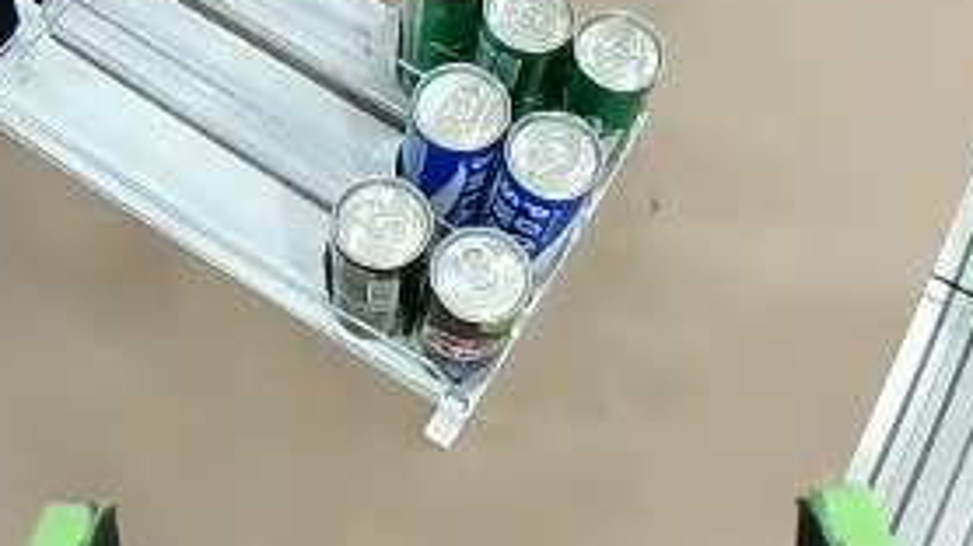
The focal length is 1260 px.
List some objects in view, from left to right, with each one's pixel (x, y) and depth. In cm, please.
black soda can: [379, 239], 63.0 cm
blue soda can: [460, 120], 64.6 cm
black soda can: [481, 288], 62.3 cm
blue soda can: [551, 162], 64.1 cm
green soda can: [617, 57], 67.7 cm

